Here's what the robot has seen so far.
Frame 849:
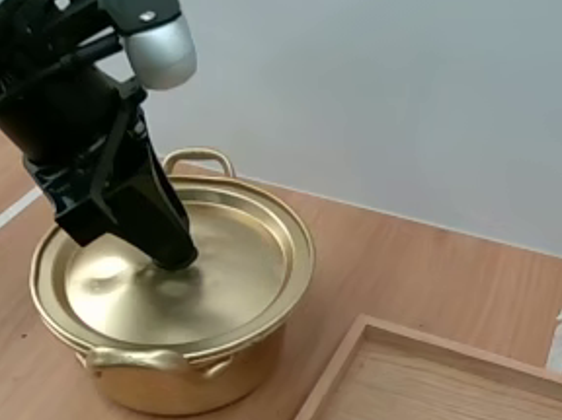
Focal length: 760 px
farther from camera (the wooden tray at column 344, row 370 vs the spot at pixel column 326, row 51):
The spot at pixel column 326, row 51
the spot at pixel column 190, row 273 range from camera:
455mm
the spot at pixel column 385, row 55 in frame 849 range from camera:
555mm
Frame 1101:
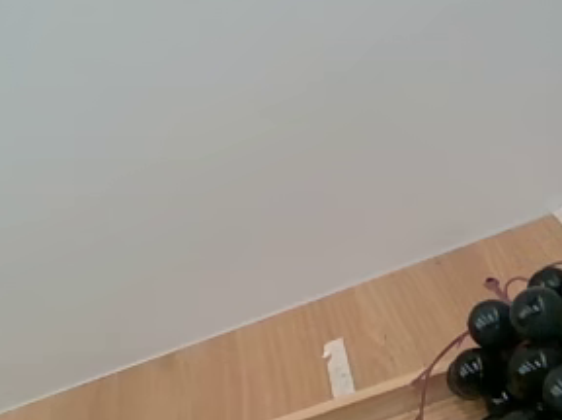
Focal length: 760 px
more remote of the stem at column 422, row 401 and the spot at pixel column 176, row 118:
The spot at pixel column 176, row 118
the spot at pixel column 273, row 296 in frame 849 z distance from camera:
445mm
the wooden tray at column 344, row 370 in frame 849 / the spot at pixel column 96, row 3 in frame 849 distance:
252mm
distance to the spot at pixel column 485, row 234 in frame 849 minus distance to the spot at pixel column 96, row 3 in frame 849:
241mm
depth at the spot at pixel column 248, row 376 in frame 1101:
442mm
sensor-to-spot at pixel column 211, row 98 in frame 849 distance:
647mm
